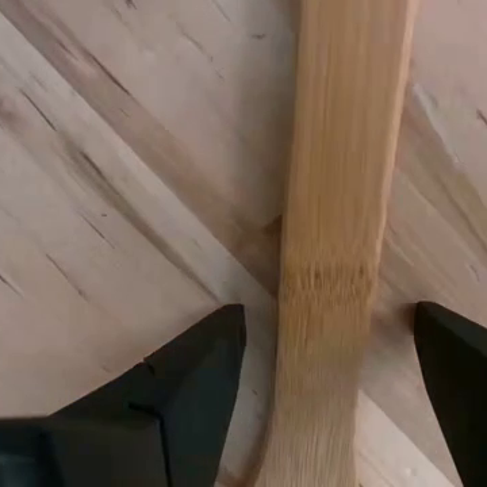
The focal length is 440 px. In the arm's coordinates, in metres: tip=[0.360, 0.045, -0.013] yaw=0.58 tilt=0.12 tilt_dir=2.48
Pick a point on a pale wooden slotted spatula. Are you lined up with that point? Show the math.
Pale wooden slotted spatula: pixel (355, 31)
Spot straight below the gripper: (335, 316)
Error right in the picture ≈ 0.001 m
Error up in the picture ≈ 0.062 m
Picture right, in the arm's axes = (cos(yaw), sin(yaw)) = (cos(0.58), sin(0.58)) = (0.836, 0.548)
Picture up, in the arm's axes = (-sin(yaw), cos(yaw)) = (-0.548, 0.836)
Move = error right × picture right + error up × picture up = 0.001 × (0.836, 0.548) + 0.062 × (-0.548, 0.836) = (-0.033, 0.052) m
Target = tip + move = (0.360, 0.045) + (-0.033, 0.052) = (0.327, 0.097) m
Distance to move = √((-0.033)² + 0.052²) = 0.062 m
Lined up (within 0.02 m)? 0.062 ≥ 0.02, so no
